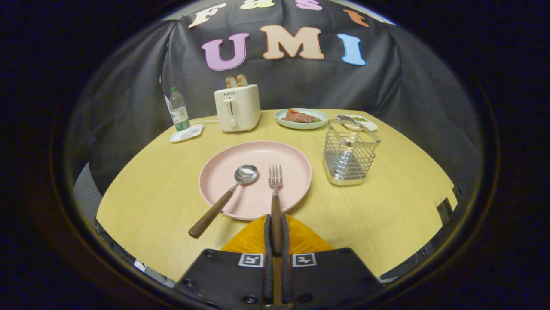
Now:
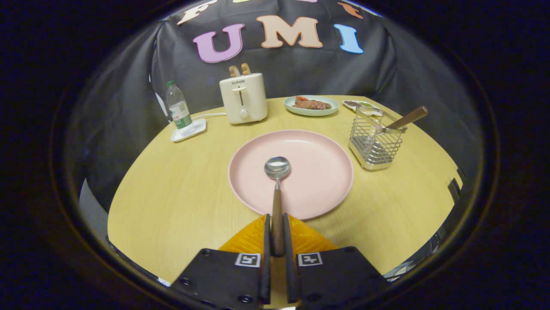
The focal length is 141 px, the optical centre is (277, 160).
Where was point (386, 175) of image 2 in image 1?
[357, 191]
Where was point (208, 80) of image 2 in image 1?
[212, 87]
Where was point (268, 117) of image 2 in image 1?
[257, 128]
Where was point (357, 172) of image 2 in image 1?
[322, 186]
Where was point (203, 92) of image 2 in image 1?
[207, 98]
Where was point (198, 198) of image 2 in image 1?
[177, 192]
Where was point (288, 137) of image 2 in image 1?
[264, 147]
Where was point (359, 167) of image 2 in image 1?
[326, 182]
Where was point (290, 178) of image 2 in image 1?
[255, 184]
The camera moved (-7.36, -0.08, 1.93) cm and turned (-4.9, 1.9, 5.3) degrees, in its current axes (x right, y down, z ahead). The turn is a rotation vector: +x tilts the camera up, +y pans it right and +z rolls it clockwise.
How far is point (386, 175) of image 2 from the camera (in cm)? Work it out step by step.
In image 1: (357, 191)
Lens distortion: too large to triangulate
Depth by eye: about 22.0 cm
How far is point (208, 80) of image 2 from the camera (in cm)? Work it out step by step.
In image 1: (212, 87)
Lens distortion: too large to triangulate
Depth by eye: about 62.0 cm
